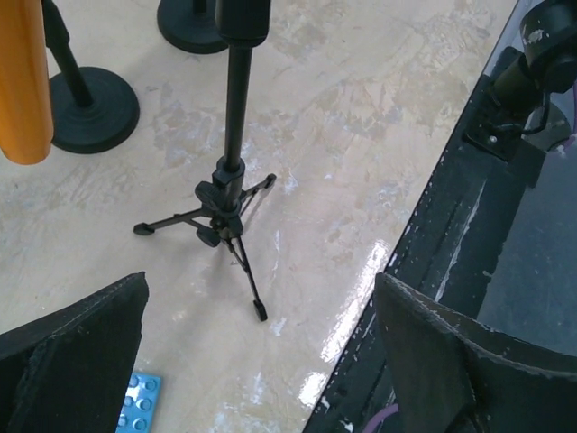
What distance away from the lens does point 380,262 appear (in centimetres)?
43.9

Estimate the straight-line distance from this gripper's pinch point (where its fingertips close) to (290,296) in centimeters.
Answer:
26.6

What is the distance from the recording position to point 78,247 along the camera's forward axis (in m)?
0.385

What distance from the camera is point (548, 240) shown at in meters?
0.480

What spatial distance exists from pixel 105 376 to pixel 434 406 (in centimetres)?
8.9

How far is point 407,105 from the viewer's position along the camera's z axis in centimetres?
52.8

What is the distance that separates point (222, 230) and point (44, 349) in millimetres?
246

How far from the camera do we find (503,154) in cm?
51.2

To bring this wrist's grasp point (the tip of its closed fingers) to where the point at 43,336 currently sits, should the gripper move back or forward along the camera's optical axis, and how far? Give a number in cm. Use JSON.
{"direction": "back", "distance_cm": 6.4}

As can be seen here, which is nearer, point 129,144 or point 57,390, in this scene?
point 57,390

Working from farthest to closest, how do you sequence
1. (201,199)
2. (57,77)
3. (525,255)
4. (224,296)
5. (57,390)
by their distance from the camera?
(525,255), (57,77), (224,296), (201,199), (57,390)

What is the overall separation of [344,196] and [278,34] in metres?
0.250

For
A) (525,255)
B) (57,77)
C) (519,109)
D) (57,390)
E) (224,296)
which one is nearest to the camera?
(57,390)

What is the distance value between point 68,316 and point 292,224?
344 mm

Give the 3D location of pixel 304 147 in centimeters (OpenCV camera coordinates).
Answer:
(1.9, -8.4, 47.5)

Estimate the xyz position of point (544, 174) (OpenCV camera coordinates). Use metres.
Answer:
(0.339, -0.056, 0.517)

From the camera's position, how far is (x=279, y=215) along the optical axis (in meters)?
0.438

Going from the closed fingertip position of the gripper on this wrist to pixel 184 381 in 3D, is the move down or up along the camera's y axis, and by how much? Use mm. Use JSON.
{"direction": "down", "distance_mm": 129}

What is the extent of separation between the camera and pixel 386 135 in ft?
1.654

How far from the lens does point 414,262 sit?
442 millimetres

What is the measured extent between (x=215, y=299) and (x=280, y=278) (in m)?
0.071

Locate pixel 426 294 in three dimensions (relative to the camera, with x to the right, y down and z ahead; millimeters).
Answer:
(152, 86, 429)

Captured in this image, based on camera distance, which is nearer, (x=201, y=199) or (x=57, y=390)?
(x=57, y=390)

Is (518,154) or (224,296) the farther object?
(518,154)

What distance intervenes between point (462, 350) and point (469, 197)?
450mm

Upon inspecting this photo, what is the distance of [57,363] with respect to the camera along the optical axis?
8.5 centimetres

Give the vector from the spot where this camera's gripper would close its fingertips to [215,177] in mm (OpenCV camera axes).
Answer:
(-38, -52, 111)
